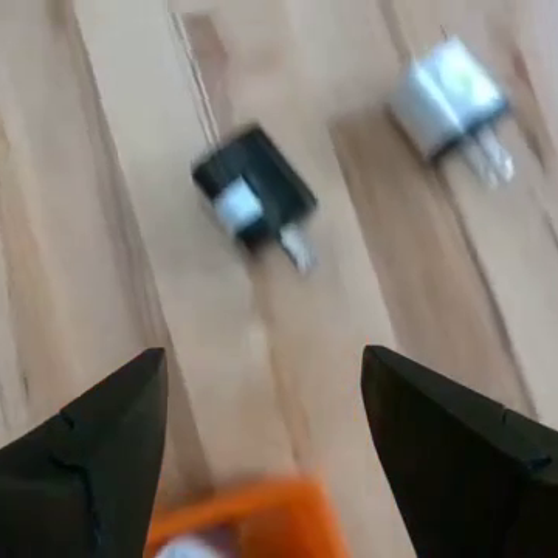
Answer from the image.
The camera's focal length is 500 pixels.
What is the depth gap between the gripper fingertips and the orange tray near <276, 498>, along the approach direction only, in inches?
About 0.9 inches.

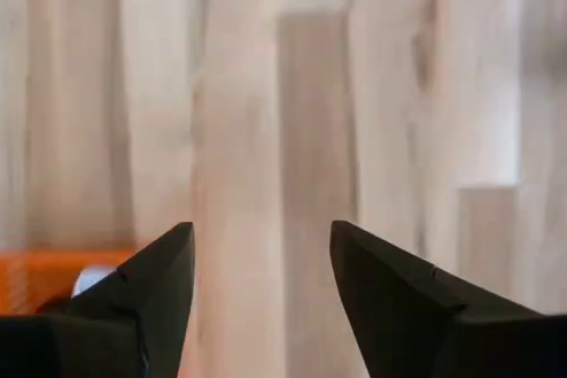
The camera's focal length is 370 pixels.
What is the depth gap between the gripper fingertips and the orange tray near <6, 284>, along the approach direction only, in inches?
About 3.0 inches.

